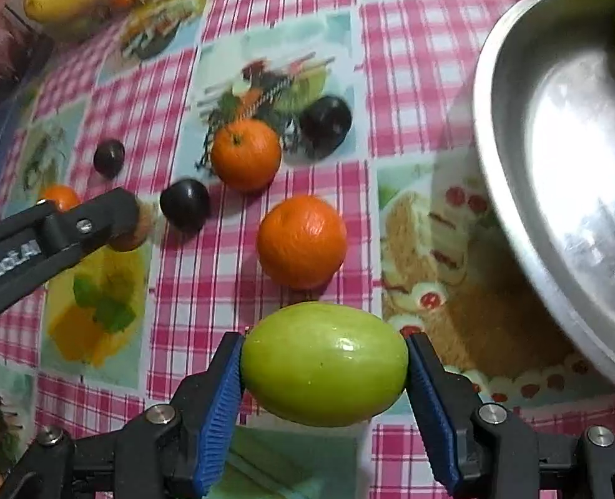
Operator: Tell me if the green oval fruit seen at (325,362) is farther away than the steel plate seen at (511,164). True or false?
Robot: False.
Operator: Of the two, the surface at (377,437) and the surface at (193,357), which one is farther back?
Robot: surface at (193,357)
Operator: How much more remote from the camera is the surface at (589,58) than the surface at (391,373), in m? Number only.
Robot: 0.051
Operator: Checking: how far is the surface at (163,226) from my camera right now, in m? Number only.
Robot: 0.219
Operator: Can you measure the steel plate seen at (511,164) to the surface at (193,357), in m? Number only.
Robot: 0.178
